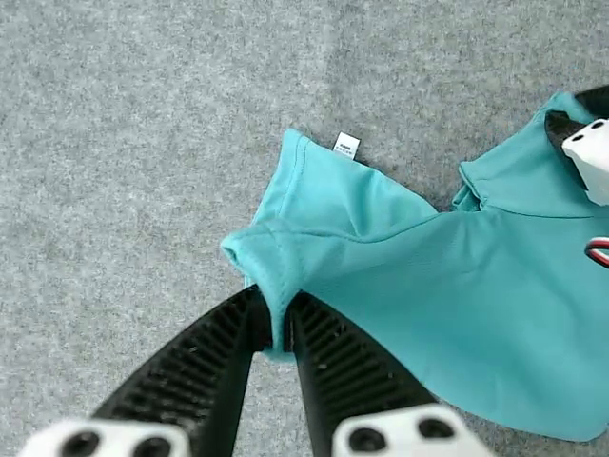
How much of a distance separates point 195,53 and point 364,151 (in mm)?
156

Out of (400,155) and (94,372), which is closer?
(400,155)

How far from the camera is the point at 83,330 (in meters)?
0.354

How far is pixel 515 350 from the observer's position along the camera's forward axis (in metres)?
0.256

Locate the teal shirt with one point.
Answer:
(429,286)

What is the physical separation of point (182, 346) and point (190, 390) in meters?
0.015

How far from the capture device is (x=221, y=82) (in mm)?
335

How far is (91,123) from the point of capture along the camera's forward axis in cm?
35.6

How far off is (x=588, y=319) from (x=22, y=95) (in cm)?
44.8

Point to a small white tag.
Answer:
(347, 145)

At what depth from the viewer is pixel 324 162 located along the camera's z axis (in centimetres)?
28.7

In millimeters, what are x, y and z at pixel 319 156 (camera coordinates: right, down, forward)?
(17, -46, 291)

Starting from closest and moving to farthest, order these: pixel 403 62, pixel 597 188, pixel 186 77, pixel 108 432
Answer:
pixel 108 432, pixel 597 188, pixel 403 62, pixel 186 77

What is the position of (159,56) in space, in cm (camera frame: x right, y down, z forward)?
(-10.7, -13.4, 34.7)

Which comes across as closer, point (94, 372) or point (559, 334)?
point (559, 334)

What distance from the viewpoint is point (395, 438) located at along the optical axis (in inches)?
2.84

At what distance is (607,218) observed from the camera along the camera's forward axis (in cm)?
25.3

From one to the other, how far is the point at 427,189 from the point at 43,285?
0.317 m

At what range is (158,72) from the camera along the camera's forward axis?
347 millimetres
